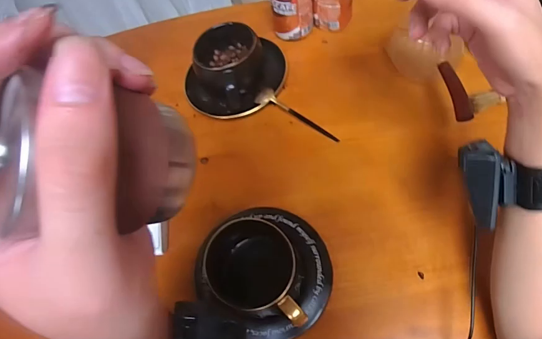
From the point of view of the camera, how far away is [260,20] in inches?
22.96

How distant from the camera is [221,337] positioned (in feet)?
0.647

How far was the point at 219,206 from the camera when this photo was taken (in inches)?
17.92

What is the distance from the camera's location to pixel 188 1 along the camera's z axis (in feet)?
4.867

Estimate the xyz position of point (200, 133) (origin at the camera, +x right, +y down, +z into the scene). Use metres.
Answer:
(-0.092, -0.045, 0.492)

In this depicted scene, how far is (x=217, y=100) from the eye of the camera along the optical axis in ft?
1.663

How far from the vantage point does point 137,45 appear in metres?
0.579

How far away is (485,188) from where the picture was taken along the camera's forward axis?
25.7 centimetres

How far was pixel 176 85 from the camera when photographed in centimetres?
53.7

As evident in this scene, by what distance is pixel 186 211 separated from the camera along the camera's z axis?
46.2 centimetres

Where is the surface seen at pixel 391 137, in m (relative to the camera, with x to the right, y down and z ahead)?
(0.148, -0.040, 0.456)

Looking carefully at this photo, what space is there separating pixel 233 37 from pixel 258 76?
88 mm

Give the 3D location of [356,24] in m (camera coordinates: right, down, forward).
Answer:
(0.119, -0.218, 0.534)
